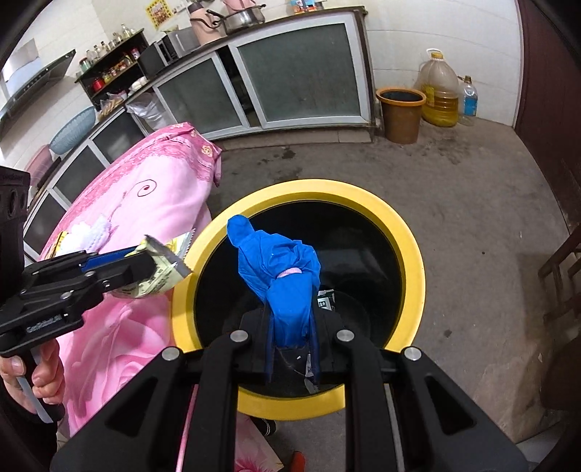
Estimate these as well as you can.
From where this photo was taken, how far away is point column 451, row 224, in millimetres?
Its depth is about 680 millimetres.

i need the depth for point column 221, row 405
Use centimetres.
Approximately 4.6 centimetres.

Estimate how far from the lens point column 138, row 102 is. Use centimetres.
The depth is 122.0 centimetres.

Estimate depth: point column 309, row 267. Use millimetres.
Around 127 millimetres.

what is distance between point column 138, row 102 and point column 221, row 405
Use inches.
I get 78.8 inches.

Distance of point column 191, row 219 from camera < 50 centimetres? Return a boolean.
True

